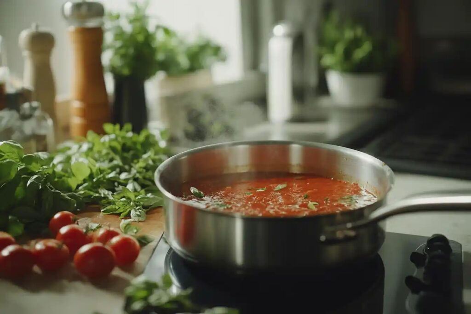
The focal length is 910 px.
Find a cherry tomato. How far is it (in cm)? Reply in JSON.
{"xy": [94, 260], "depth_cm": 70.5}
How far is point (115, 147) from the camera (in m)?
0.903
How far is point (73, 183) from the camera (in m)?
0.847
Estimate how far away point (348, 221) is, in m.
0.662
